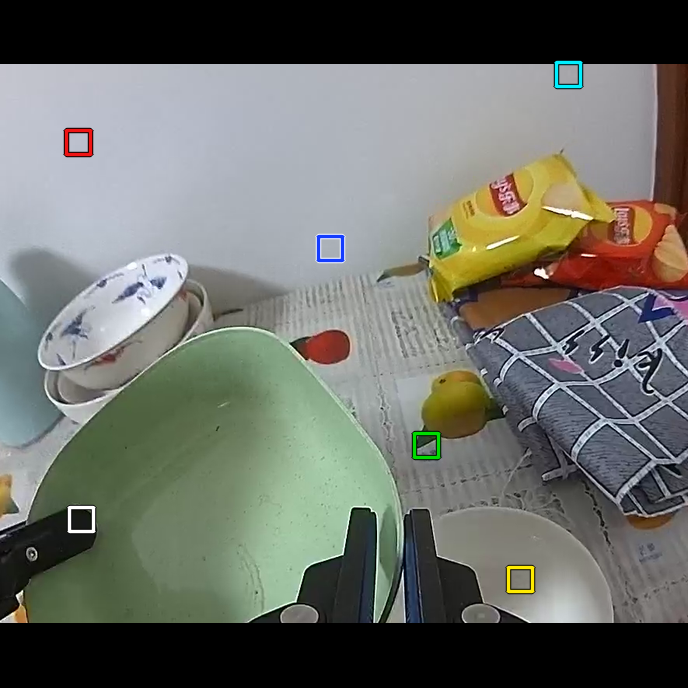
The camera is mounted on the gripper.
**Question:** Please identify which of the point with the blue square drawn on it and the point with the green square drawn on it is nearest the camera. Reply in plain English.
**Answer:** the point with the green square drawn on it

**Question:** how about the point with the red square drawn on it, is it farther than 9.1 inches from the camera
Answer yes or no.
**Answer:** yes

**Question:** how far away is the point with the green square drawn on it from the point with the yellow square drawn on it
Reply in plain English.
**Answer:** 5.4 inches or so.

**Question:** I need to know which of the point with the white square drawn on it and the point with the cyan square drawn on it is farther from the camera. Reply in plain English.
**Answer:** The point with the cyan square drawn on it is more distant.

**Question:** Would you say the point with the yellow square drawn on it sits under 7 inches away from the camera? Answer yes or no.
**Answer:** no

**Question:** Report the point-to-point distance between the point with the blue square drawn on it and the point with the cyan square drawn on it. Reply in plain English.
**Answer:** Best guess: 13.9 inches.

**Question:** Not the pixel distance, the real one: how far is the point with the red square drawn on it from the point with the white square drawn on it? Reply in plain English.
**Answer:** Somewhere around 17.5 inches.

